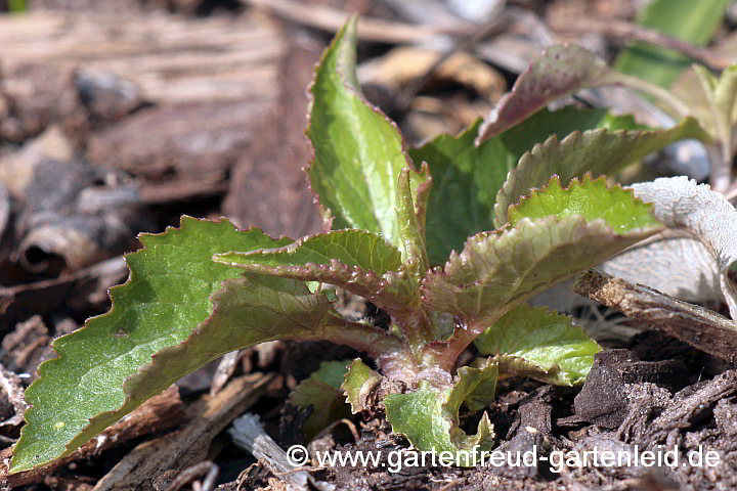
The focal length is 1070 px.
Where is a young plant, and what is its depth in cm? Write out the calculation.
Location: (375, 265)
Endpoints: (27, 393), (697, 132)
Span in the image = √((697 − 27)² + (393 − 132)²) = 719 px
Real span ≈ 9.9 cm
Depth = focal length × real span / span in the image = 1070 × 9.9 / 719 = 14.7 cm
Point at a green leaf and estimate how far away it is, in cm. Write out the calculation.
Location: (129, 337)
Endpoints: (12, 469), (230, 226)
Span in the image = √((230 − 12)² + (469 − 226)²) = 326 px
Real span ≈ 4.4 cm
Depth = focal length × real span / span in the image = 1070 × 4.4 / 326 = 14.4 cm
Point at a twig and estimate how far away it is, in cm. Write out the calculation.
Location: (643, 36)
Endpoints: (551, 26), (729, 60)
Span in the image = √((729 − 551)² + (60 − 26)²) = 181 px
Real span ≈ 3.7 cm
Depth = focal length × real span / span in the image = 1070 × 3.7 / 181 = 21.9 cm
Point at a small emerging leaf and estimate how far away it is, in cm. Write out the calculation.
Location: (535, 254)
Endpoints: (427, 305), (642, 203)
Span in the image = √((642 − 427)² + (305 − 203)²) = 238 px
Real span ≈ 3.0 cm
Depth = focal length × real span / span in the image = 1070 × 3.0 / 238 = 13.5 cm
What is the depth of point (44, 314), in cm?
18.6
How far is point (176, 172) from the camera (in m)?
0.231
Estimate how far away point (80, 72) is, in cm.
26.0
